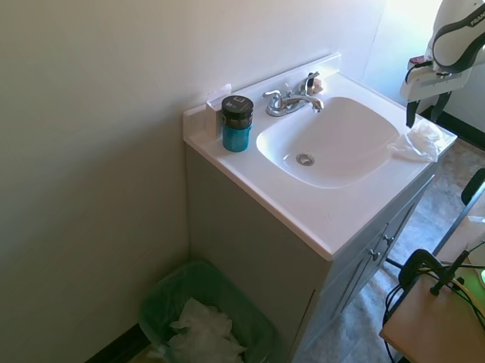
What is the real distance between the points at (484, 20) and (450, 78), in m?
0.273
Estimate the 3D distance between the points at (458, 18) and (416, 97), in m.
0.196
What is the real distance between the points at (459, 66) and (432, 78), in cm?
17.0
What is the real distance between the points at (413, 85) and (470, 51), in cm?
18.8
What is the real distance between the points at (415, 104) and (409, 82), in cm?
7.7
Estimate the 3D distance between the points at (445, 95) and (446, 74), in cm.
9.4
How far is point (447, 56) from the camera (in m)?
0.750
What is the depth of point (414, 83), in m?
0.897
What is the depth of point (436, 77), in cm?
92.2
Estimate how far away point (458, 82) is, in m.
0.964
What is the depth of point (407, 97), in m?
0.919
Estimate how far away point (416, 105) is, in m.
0.962
